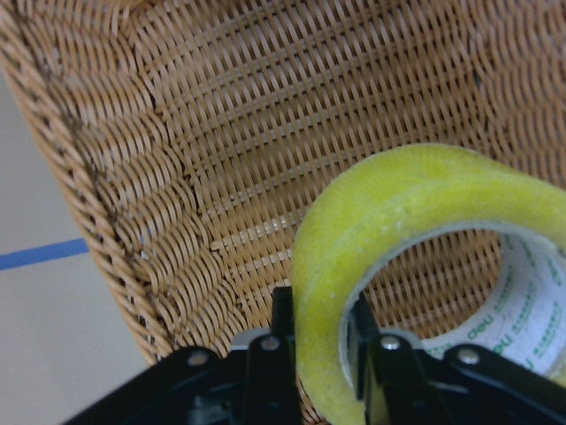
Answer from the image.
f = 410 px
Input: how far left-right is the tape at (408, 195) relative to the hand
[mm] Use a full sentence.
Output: The lateral offset of the tape at (408, 195) from the gripper fingertips is 24 mm to the right.
